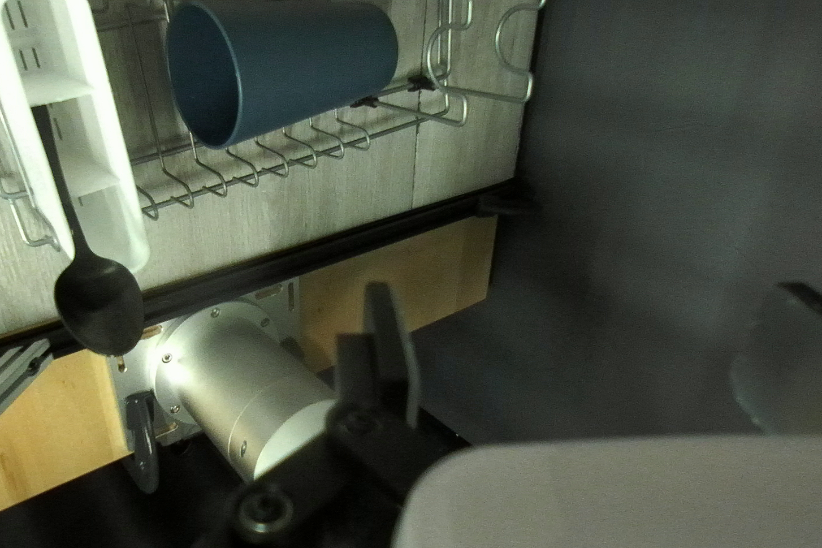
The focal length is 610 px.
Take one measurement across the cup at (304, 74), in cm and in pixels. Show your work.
True span ≈ 15.8 cm
Edges: (169, 74), (393, 74)
Apparent span = 393 - 169 = 224 px
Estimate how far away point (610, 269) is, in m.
0.675
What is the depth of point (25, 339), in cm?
44.6
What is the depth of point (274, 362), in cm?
46.5
